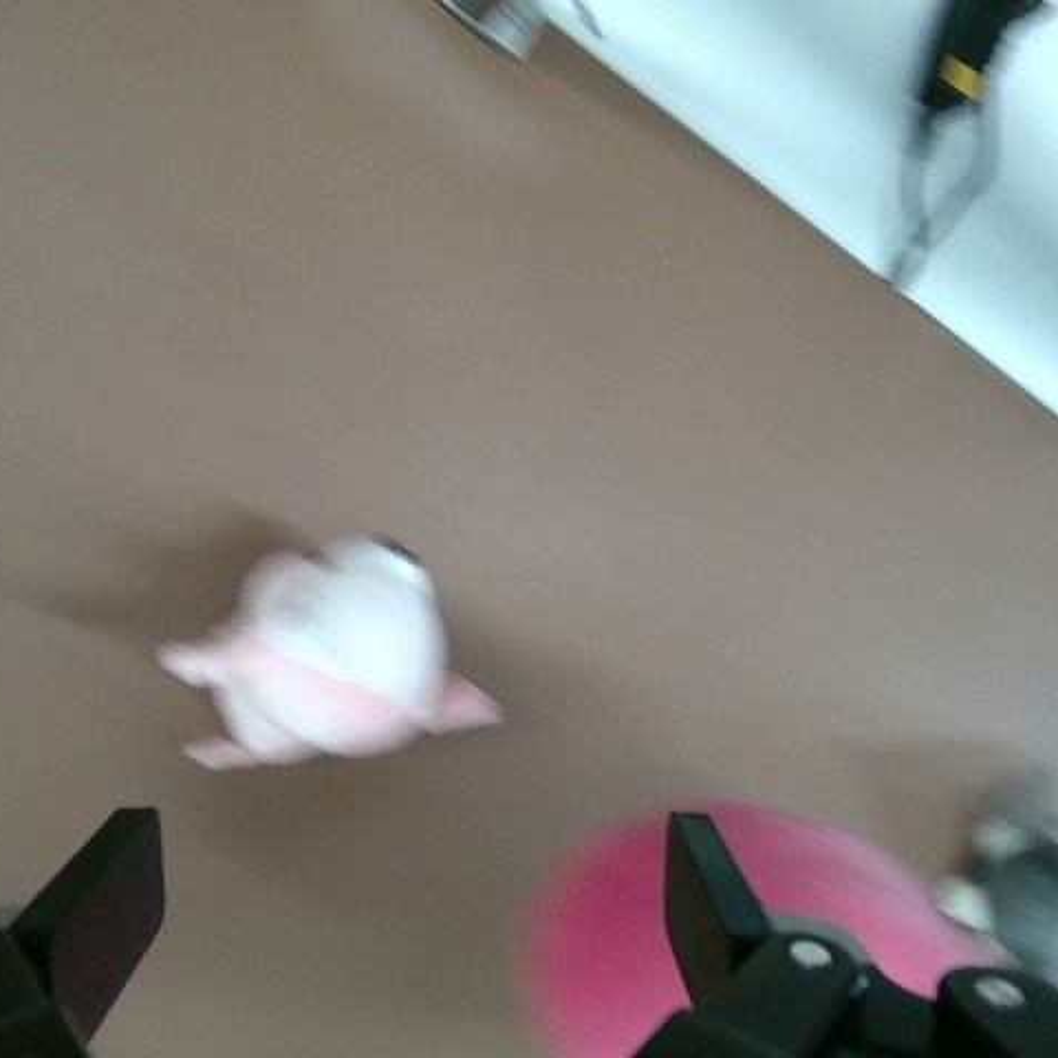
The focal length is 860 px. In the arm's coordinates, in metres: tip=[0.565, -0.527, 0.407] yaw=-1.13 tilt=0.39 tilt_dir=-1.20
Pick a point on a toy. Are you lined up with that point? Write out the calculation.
Toy: at (325, 662)
Where the gripper would land: (204, 572)
Offset right in the picture ≈ 0.039 m
Offset up in the picture ≈ -0.024 m
Picture right, in the arm's axes = (cos(yaw), sin(yaw)) = (cos(-1.13), sin(-1.13)) = (0.427, -0.904)
Picture up, in the arm's axes = (-sin(yaw), cos(yaw)) = (0.904, 0.427)
Move = offset right × picture right + offset up × picture up = 0.039 × (0.427, -0.904) + (-0.024) × (0.904, 0.427) = (-0.005, -0.046) m
Goal = tip + move = (0.565, -0.527) + (-0.005, -0.046) = (0.560, -0.573) m
Length of the move = √((-0.005)² + (-0.046)²) = 0.046 m
Lined up (within 0.02 m)? 0.046 ≥ 0.02, so no
